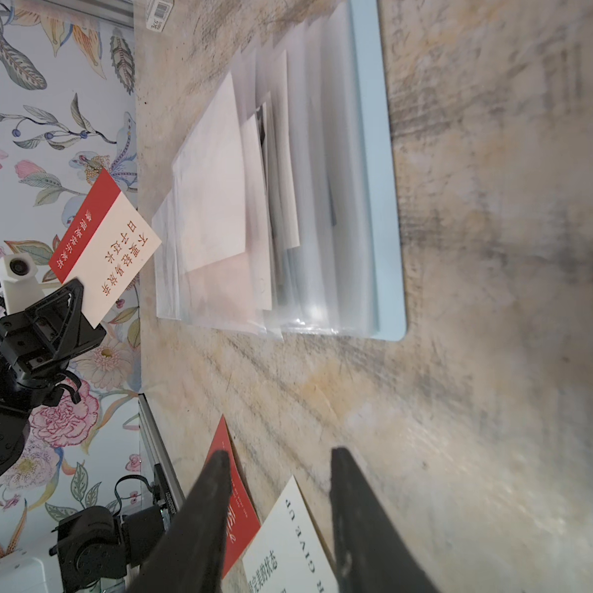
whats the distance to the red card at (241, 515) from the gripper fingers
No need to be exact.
9 in
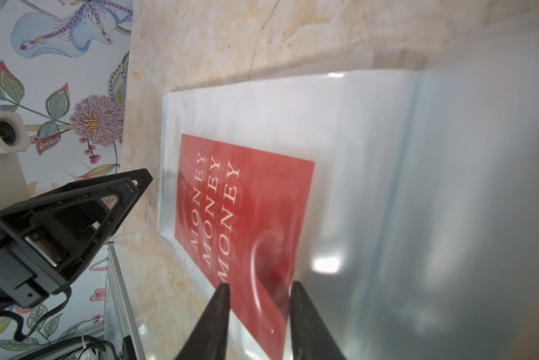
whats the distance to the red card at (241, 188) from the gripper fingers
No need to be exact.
2 in
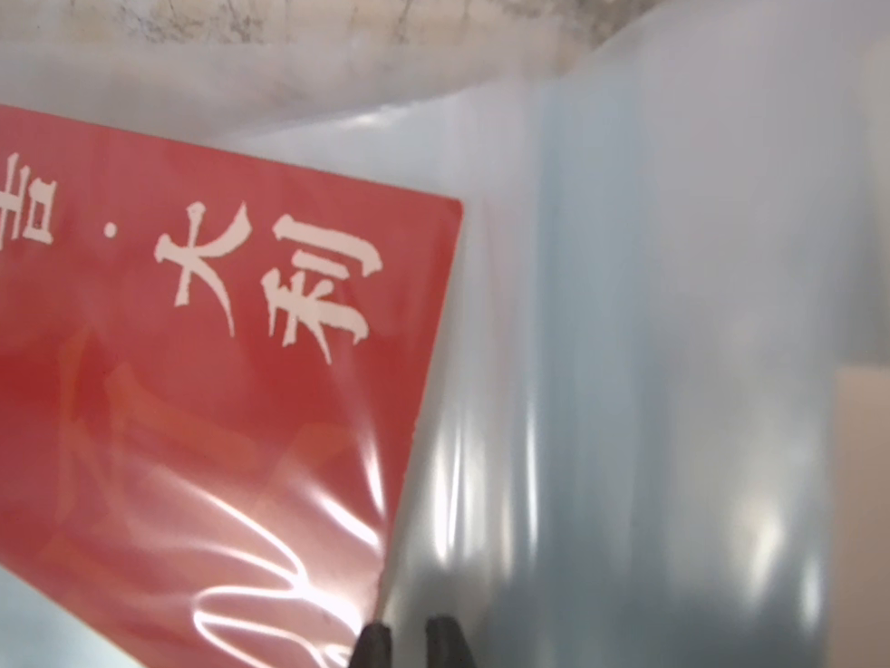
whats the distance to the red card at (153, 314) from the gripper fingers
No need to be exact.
3 in
